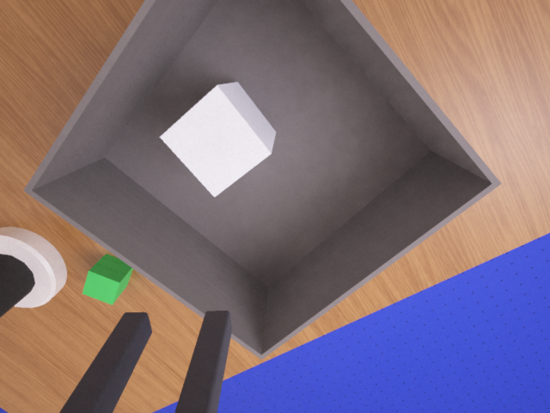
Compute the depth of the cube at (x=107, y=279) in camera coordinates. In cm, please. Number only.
29.5

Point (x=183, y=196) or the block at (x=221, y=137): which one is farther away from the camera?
point (x=183, y=196)

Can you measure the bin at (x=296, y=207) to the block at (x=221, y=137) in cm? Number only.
12.1

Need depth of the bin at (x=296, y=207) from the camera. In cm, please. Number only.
28.7

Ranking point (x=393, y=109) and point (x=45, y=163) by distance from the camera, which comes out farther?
point (x=393, y=109)

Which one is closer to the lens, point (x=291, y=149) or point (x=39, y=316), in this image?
point (x=291, y=149)

